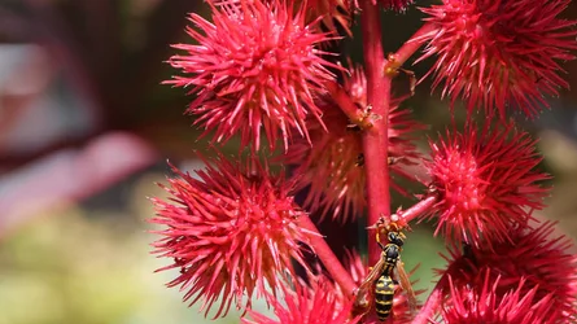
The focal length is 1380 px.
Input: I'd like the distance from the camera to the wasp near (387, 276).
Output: The z-distance from the camera to the wasp near (387, 276) is 8.9 in.
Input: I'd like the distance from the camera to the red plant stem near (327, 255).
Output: The z-distance from the camera to the red plant stem near (327, 255) is 9.1 in.
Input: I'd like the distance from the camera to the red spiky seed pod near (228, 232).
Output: The z-distance from the camera to the red spiky seed pod near (228, 232) is 9.3 in.
